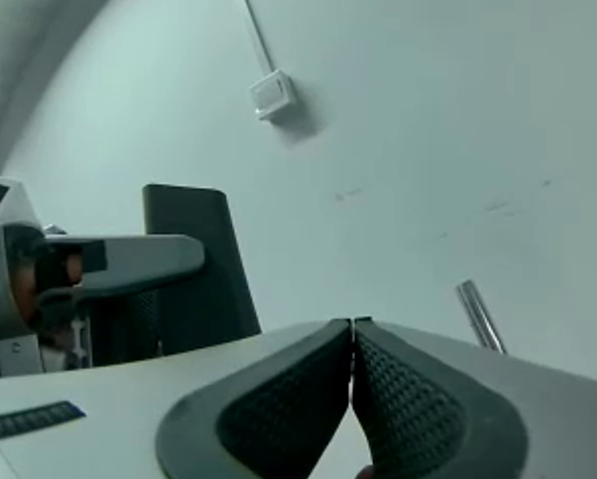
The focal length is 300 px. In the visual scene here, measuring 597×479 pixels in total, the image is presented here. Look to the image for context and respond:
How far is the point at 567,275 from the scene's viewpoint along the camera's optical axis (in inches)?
18.06

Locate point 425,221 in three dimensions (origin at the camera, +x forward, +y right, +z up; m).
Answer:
(0.569, 0.251, 0.029)

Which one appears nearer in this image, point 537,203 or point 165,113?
point 537,203

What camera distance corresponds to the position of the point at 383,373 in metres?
0.09

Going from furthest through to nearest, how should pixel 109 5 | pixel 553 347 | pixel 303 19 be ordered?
pixel 109 5 > pixel 303 19 > pixel 553 347

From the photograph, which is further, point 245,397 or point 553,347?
point 553,347

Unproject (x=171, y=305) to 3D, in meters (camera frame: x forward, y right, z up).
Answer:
(0.209, -0.086, -0.046)

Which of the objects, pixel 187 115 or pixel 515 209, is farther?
pixel 187 115

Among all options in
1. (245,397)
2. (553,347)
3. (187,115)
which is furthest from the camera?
(187,115)

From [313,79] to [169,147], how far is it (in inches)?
19.52

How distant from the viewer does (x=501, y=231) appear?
503mm

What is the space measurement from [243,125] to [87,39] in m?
1.04

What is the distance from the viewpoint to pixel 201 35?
734mm

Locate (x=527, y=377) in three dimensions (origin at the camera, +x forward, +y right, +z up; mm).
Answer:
(64, 56, -39)

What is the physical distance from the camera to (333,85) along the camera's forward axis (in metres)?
0.59

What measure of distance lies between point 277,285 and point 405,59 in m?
0.60

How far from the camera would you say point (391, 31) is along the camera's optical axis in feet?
1.66

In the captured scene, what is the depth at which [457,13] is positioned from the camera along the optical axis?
43.5 cm

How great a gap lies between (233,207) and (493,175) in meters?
0.61

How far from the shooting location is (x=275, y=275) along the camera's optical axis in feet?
2.50

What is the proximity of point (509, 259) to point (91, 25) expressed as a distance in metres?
1.73

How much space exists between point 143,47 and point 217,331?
3.491 ft

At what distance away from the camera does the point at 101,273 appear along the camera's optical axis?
179mm
